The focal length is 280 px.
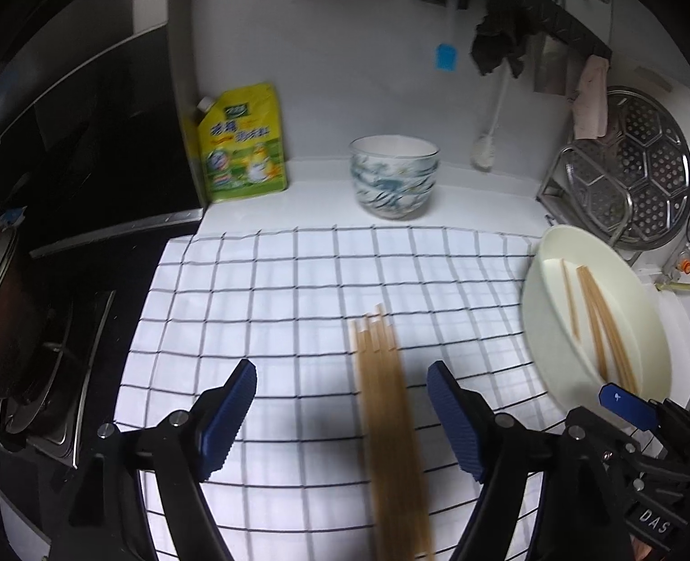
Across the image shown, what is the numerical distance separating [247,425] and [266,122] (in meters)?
0.389

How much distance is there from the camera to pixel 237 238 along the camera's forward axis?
12.80 inches

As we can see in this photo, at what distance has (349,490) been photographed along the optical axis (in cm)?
16.9

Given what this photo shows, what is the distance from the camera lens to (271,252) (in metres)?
0.316

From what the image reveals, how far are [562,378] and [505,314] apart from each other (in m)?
0.112

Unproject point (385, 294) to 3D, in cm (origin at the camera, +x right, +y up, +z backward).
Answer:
(4.3, -1.5, -29.6)

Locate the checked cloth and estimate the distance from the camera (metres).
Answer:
(261, 278), 0.296 metres

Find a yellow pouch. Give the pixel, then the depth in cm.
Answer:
[243,146], 36.4 cm

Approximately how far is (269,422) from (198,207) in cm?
32.8

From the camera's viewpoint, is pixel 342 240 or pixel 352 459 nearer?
pixel 352 459

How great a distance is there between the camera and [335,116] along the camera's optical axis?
1.226 feet

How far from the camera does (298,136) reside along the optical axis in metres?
0.391

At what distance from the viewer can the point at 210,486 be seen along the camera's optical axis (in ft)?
0.511

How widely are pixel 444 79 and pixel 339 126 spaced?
0.190 meters

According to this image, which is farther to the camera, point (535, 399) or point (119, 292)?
point (119, 292)

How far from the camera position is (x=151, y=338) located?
23.1 cm

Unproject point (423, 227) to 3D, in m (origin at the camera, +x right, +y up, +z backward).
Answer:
(0.102, 0.069, -0.344)

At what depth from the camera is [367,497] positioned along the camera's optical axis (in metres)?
0.165

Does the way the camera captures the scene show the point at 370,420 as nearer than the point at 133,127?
Yes
